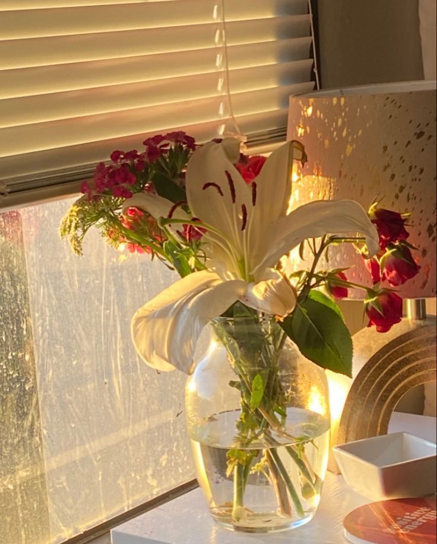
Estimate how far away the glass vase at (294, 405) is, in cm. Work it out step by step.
Edges: (248, 313), (264, 532)
Physical span ≈ 24.2 cm
Span in pixels = sqrt((264 - 248)^2 + (532 - 313)^2) = 220 px
Focal length ≈ 940 px
Depth = focal length * physical span / span in pixels = 940 * 24.2 / 220 = 103.4 cm
